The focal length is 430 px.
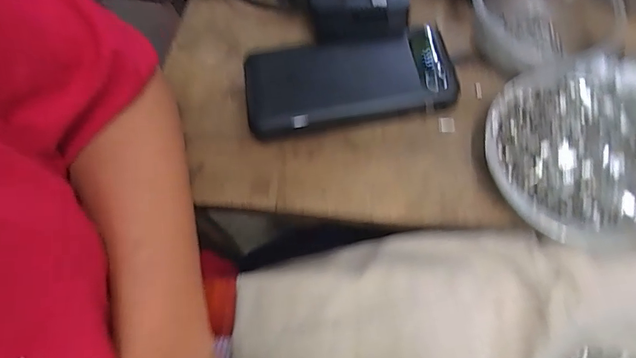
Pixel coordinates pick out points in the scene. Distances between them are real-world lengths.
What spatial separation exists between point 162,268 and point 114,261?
2.7cm

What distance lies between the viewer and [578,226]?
267 mm

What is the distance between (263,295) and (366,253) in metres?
0.082

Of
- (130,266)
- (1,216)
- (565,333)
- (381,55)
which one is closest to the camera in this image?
(1,216)

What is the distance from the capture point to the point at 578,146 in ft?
0.903

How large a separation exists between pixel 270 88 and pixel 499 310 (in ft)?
0.726

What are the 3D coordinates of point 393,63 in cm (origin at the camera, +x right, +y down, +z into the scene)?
(5.8, -8.9, 32.3)

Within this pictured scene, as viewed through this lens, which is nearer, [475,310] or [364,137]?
[475,310]

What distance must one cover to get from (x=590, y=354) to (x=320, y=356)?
0.172 meters

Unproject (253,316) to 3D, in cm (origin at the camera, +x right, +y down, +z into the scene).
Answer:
(-4.3, 9.3, 30.4)

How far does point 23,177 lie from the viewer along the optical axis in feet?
0.669

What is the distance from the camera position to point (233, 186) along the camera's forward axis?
0.315 meters

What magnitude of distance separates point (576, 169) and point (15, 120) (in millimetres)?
321

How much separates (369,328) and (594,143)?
196 millimetres

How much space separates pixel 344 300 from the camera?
305 millimetres

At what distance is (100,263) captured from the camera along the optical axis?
0.235 metres

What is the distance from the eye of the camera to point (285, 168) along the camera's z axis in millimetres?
314

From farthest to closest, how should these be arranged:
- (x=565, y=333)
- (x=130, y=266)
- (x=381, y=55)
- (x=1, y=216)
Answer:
(x=381, y=55) > (x=565, y=333) > (x=130, y=266) > (x=1, y=216)

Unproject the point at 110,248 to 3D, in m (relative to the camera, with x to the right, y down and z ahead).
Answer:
(-0.109, 0.036, 0.242)

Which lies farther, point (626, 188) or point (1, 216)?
point (626, 188)

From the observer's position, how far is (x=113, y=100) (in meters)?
0.251

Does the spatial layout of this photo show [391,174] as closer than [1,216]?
No

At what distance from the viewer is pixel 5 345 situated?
0.184m
